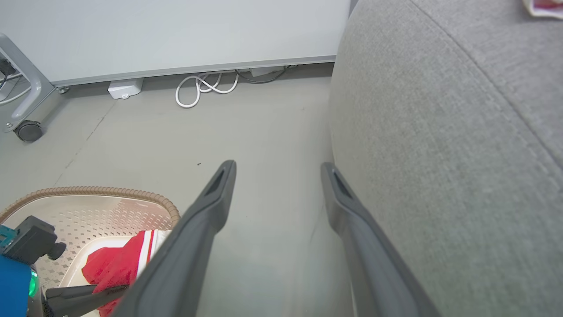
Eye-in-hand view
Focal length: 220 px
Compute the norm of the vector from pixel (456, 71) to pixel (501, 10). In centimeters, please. Around 5 cm, point to point.
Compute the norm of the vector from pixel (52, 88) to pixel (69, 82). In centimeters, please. Around 6 cm, point to point.
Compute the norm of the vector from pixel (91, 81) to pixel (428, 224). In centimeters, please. Around 90 cm, point to point.
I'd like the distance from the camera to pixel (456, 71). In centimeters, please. That's 12 cm.
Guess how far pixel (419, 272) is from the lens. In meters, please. 0.11 m from the camera.
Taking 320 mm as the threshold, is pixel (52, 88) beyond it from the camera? yep
